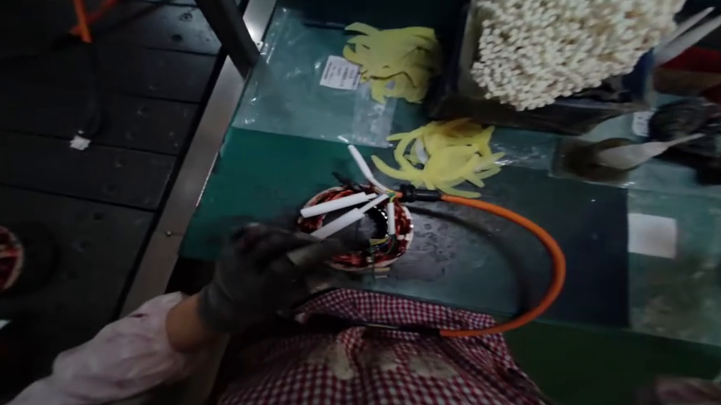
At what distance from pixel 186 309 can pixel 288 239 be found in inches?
5.67

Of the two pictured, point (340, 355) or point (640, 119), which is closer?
point (340, 355)

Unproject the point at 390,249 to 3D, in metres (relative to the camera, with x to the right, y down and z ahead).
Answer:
(0.027, 0.061, 0.257)

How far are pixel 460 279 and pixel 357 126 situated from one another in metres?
0.27

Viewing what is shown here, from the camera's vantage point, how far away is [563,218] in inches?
13.63

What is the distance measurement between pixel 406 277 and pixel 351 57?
1.256 feet

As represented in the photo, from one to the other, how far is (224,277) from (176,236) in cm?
15.6

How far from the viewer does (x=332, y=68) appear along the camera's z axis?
35.5 centimetres

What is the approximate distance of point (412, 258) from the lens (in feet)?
1.03

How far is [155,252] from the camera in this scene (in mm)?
289

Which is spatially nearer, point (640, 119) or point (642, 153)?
point (642, 153)

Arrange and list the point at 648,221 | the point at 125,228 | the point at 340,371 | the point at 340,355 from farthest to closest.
the point at 648,221 → the point at 125,228 → the point at 340,355 → the point at 340,371

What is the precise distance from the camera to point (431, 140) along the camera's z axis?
1.121 feet

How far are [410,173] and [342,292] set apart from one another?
0.813ft

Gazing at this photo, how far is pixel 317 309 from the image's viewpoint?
37.2 cm

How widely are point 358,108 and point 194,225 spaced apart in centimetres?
29.0

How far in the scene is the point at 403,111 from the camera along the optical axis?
356mm

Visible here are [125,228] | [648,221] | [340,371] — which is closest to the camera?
[340,371]

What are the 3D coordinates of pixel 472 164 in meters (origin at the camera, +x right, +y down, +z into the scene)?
(0.133, -0.060, 0.344)

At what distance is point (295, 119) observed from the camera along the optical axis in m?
0.33

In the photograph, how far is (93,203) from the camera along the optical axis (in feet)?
0.97

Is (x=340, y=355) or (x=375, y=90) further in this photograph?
(x=375, y=90)

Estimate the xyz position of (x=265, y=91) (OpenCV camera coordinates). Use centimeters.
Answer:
(-12.8, -19.7, 33.7)
